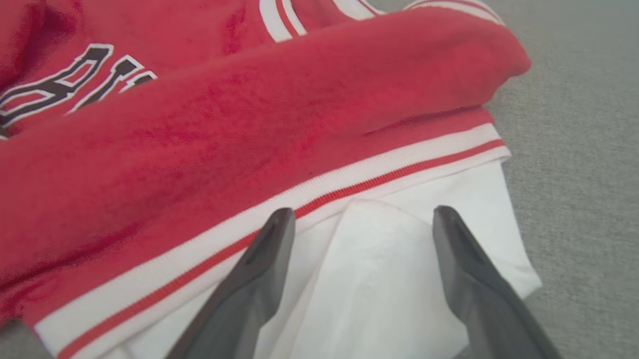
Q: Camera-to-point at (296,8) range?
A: 17.9 centimetres
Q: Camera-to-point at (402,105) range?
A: 11.5 centimetres
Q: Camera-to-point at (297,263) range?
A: 10.6 centimetres
